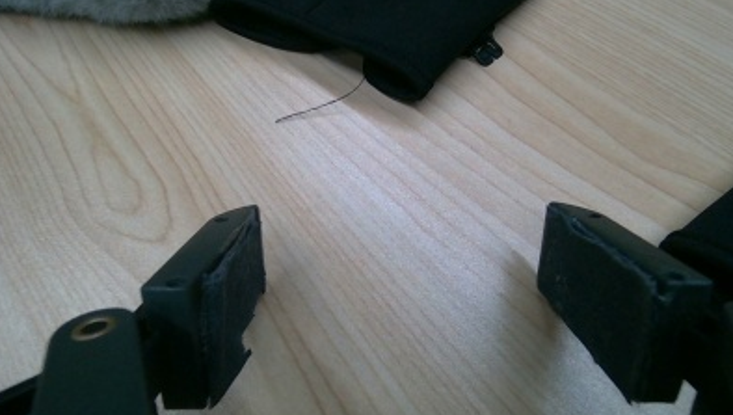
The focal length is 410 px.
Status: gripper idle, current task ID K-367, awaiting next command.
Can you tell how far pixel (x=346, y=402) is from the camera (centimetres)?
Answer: 9.2cm.
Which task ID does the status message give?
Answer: The status message gives the task ID as K-367.
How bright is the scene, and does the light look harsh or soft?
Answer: The scene is fairly bright, with soft light and a pale sheen on the table.
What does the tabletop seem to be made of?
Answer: Light wood or wood-effect laminate
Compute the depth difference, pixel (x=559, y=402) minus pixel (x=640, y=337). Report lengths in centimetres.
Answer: 3.0cm.
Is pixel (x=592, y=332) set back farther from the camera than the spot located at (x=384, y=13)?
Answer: Nope.
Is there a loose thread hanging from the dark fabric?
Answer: Yes, a thin dark thread trails from the edge of the fabric.
